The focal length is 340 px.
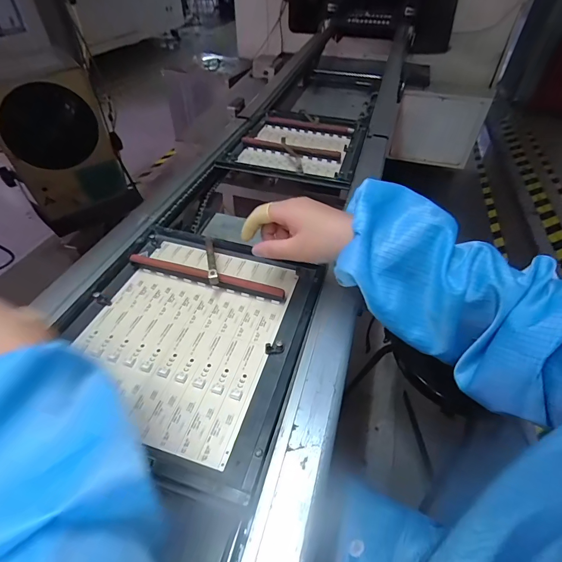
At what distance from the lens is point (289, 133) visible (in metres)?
0.778

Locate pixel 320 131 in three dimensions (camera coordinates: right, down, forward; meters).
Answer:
(0.088, -0.338, 0.767)

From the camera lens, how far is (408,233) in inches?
12.71

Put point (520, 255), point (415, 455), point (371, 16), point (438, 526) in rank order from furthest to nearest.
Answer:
point (520, 255) → point (371, 16) → point (415, 455) → point (438, 526)

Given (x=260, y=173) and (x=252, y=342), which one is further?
(x=260, y=173)

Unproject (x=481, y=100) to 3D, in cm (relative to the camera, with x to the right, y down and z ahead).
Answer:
(83.9, -75.7, 142.1)

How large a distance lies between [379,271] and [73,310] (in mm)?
349

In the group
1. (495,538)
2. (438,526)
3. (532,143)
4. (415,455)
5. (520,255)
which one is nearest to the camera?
(495,538)

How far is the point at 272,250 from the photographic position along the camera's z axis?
1.170 feet

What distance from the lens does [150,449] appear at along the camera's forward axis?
0.976ft

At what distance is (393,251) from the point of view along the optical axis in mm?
322

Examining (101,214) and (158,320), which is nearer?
(158,320)

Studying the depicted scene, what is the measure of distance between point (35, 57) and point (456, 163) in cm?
176.7

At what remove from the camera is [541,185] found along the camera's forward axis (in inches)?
72.94

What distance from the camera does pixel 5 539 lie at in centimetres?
14.4

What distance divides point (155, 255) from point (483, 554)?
474 mm

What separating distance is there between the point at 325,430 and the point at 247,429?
7.1 centimetres

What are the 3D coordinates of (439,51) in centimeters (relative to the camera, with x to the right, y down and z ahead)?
(67.3, -97.5, 144.1)

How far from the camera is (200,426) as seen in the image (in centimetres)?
31.5

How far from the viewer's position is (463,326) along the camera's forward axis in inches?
14.17

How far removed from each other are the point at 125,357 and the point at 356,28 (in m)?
1.571

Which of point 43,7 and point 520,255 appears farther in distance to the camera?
point 520,255

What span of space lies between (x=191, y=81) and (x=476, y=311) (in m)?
1.754
